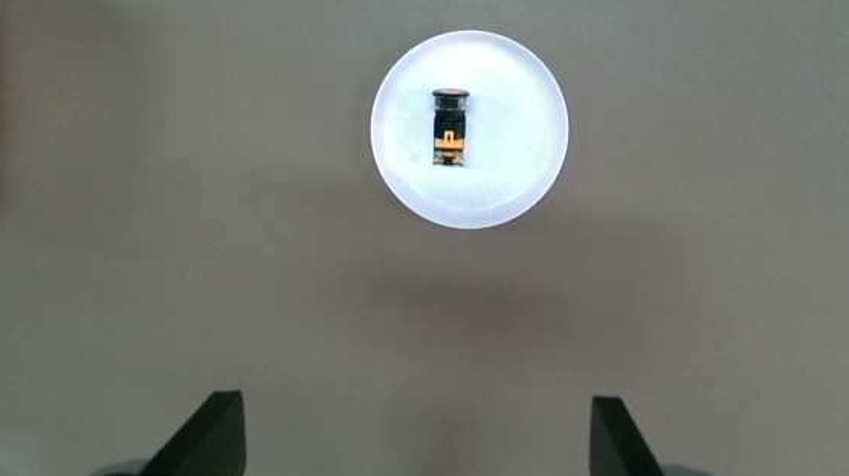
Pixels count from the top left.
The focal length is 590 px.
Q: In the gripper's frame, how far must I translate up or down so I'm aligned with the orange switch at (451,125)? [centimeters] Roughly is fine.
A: up by 8 centimeters
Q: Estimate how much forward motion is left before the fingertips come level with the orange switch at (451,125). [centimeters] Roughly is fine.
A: 38 centimeters
